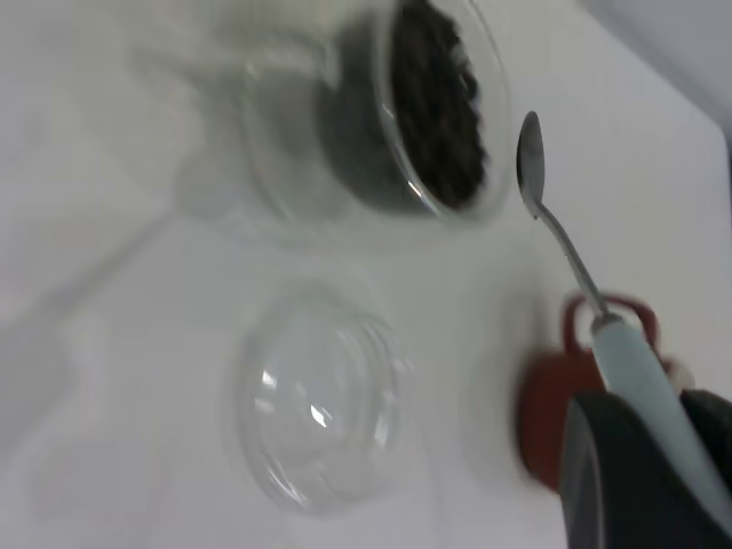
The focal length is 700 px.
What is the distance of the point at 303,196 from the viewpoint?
304mm

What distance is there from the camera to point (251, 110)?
0.937 ft

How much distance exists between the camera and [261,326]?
0.923ft

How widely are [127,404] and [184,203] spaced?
7.5 centimetres

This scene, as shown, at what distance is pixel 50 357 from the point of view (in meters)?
0.218

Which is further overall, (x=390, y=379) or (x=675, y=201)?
(x=675, y=201)

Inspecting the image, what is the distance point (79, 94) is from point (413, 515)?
9.52 inches

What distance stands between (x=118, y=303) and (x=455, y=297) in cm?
20.0

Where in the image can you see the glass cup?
(378,116)

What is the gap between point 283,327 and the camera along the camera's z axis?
0.952ft

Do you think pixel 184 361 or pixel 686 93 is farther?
pixel 686 93

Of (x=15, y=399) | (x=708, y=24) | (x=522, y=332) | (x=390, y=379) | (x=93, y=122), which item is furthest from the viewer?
(x=708, y=24)

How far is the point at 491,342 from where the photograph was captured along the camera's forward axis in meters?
0.412

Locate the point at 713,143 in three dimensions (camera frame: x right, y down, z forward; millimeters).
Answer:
(375, -154, 783)

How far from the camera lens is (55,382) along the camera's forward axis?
218 mm

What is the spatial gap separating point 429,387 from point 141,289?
17.2 centimetres

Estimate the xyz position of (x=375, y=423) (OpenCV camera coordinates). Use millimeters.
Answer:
(1, 67, 330)

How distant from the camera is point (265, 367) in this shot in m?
0.282
